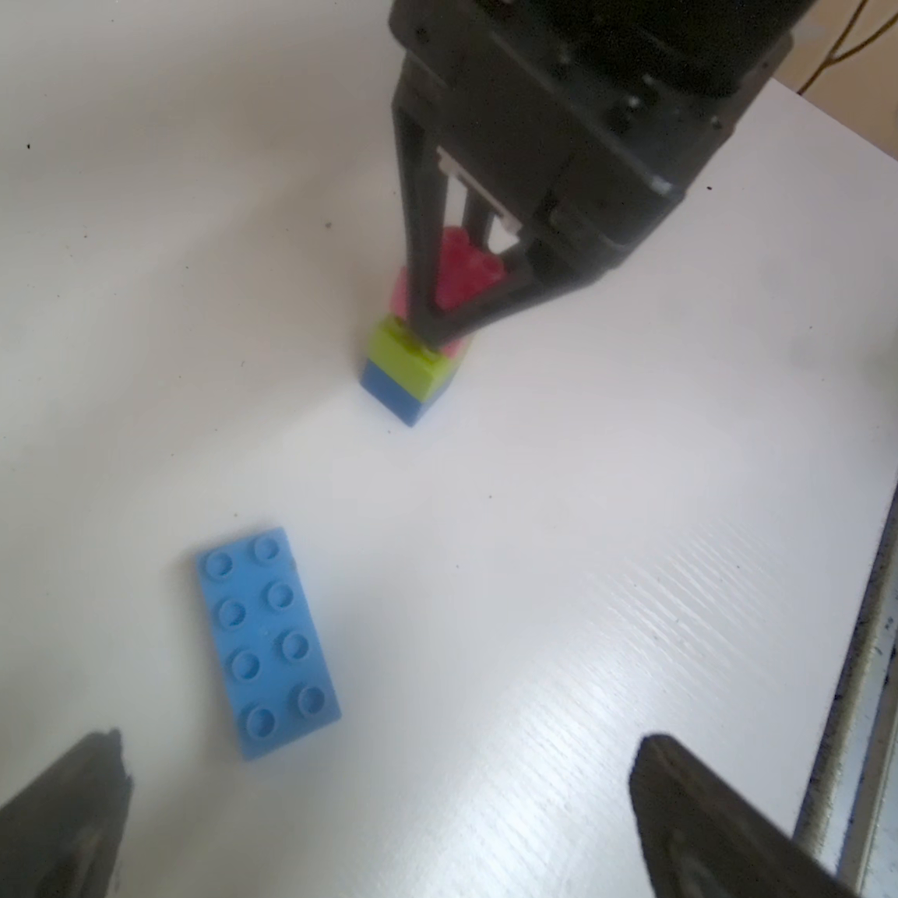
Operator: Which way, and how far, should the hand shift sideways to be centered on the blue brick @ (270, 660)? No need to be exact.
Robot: 4 centimeters to the left
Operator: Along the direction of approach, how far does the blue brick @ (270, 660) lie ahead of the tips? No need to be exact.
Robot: 6 centimeters
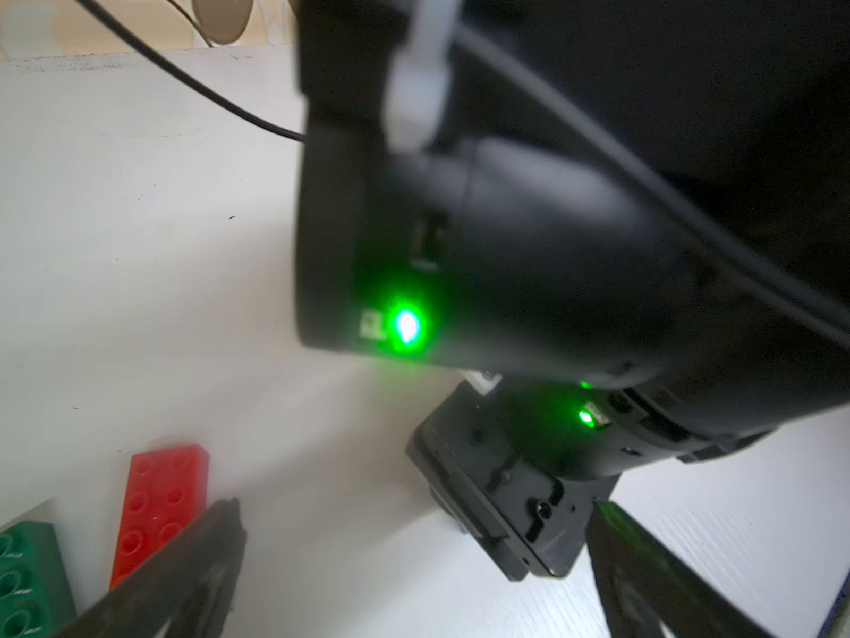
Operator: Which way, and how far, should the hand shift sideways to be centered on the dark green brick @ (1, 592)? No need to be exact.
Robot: 18 centimeters to the left
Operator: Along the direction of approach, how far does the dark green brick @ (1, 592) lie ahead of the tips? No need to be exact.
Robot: 2 centimeters
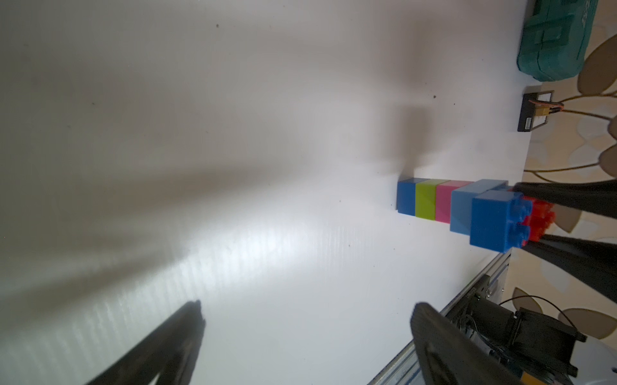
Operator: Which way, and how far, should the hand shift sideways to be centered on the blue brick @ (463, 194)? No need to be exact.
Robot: 12 centimeters to the right
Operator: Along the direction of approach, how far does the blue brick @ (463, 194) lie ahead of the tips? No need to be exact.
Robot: 8 centimeters
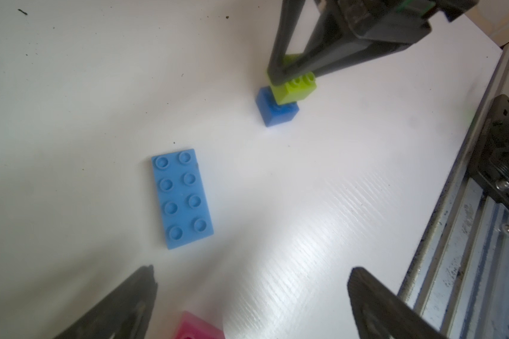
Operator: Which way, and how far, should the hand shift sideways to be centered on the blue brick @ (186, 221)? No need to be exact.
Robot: 5 centimeters to the left
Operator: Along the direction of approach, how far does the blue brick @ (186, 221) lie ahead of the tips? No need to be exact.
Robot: 4 centimeters
